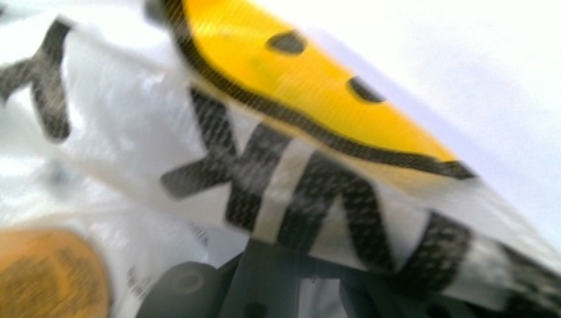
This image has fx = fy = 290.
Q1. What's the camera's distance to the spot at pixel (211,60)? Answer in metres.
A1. About 0.104 metres.

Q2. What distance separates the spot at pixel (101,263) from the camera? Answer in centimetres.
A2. About 9.5 centimetres.

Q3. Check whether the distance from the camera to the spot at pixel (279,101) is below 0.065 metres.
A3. No.

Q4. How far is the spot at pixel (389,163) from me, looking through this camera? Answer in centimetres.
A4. About 8.6 centimetres.

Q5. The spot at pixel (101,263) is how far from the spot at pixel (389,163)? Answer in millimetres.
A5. About 99 millimetres.

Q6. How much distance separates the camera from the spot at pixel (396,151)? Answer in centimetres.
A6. About 8.9 centimetres.

